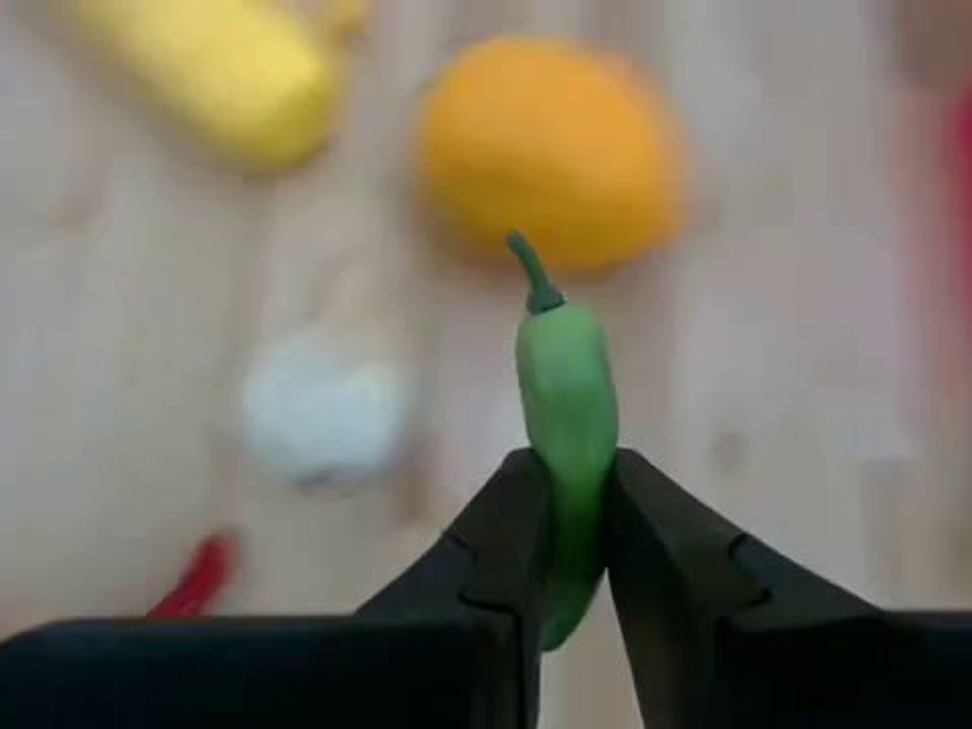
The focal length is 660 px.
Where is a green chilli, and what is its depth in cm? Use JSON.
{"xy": [565, 406], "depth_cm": 9.9}
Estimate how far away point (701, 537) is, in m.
0.07
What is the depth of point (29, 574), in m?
0.15
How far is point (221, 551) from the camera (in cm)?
16.5
